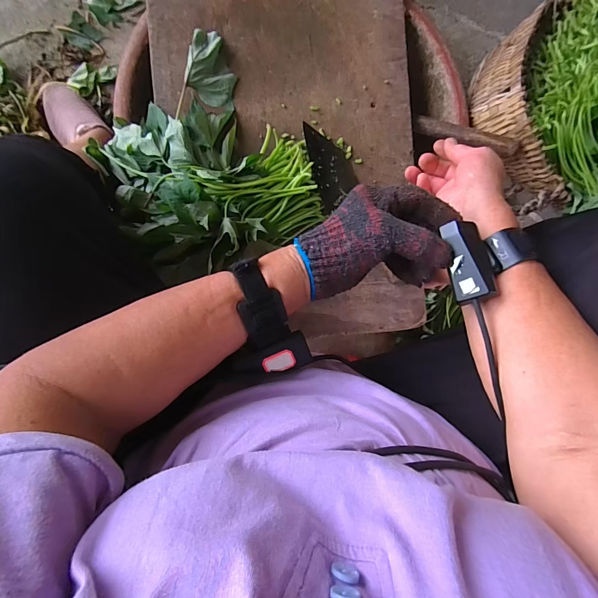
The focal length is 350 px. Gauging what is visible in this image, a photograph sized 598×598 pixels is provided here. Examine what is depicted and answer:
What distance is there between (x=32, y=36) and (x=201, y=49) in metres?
0.483

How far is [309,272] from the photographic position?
0.294 m

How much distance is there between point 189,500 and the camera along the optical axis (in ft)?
0.542

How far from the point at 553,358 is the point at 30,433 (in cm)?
34.6

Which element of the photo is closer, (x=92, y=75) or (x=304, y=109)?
(x=304, y=109)

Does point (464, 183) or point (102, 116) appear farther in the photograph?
point (102, 116)

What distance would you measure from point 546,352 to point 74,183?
0.505 meters

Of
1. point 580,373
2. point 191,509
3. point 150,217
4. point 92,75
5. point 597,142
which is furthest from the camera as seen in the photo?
point 92,75

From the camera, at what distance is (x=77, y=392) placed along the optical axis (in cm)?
22.3

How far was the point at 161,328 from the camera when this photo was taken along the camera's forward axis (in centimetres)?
25.1

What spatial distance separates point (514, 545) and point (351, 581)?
0.080 meters

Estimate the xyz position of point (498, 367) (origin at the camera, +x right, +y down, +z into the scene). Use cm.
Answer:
(16.5, 5.6, 28.7)

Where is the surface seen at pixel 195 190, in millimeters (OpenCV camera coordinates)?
(-144, -151, 485)

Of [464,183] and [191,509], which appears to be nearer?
[191,509]

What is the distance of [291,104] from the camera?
23.68 inches

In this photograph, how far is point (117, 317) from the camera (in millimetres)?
254

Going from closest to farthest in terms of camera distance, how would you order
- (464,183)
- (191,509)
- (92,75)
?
(191,509), (464,183), (92,75)

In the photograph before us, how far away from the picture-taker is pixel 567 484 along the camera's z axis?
220 millimetres

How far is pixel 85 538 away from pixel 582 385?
12.38 inches

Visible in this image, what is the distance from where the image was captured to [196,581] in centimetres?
13.3

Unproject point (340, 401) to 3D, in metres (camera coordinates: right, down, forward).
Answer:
(0.035, 0.085, 0.290)

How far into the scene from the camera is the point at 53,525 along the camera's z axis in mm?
154

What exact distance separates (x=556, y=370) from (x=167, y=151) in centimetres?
55.7
